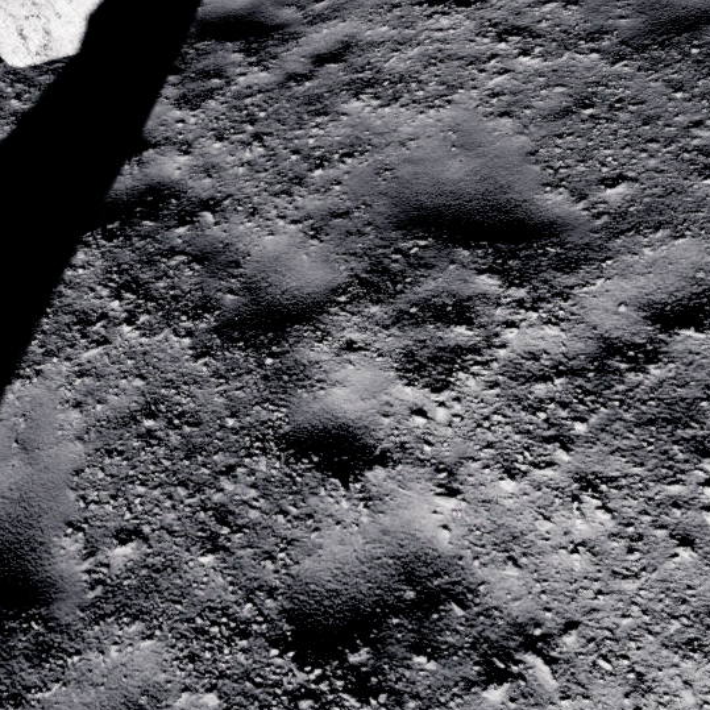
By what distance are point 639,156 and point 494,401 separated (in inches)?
84.9

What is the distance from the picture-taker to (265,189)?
393 centimetres

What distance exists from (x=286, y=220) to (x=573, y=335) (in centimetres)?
248

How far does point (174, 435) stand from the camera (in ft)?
10.1

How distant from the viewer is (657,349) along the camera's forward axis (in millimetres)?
2477

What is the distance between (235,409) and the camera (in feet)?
10.1

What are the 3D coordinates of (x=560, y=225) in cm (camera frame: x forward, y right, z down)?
(298, 146, -91)

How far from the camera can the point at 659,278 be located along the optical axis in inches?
103

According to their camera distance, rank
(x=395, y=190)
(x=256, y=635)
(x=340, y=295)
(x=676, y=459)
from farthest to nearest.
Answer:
(x=395, y=190) > (x=340, y=295) > (x=256, y=635) > (x=676, y=459)

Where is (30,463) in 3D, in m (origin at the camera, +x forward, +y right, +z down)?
(3.19, -2.40, 0.81)

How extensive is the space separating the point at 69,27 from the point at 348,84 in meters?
4.09

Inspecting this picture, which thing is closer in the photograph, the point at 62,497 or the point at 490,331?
the point at 490,331

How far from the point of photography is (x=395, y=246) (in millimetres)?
3284

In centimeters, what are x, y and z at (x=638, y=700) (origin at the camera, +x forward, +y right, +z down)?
(195, 138, 168)

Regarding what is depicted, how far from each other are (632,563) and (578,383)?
1005mm

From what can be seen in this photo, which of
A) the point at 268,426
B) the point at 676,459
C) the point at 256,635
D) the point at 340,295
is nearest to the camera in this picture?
the point at 676,459

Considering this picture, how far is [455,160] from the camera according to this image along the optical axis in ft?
11.5

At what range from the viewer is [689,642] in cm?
197

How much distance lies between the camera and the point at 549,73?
3.67 meters

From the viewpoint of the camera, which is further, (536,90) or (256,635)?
(536,90)

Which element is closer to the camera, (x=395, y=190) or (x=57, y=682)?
(x=57, y=682)

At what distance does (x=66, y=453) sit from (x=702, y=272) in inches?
178

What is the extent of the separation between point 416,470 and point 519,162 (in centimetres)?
252
